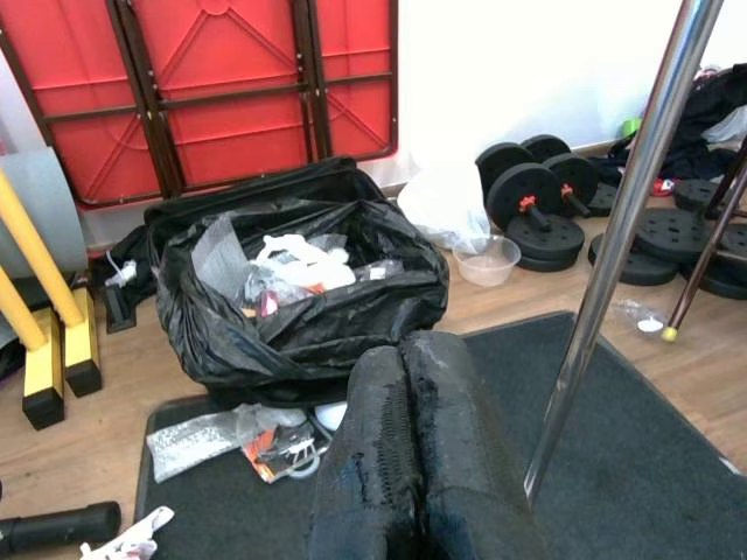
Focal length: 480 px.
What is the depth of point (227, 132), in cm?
117.8
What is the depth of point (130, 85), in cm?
100.9
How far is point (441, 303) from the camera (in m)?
0.884
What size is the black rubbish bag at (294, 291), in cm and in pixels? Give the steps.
Actual span: about 49.2 cm
Edge pixels: (162, 326), (439, 254)
Span in the image = sqrt((439 - 162)^2 + (326 - 254)^2) = 286 px
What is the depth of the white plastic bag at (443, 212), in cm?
130.7
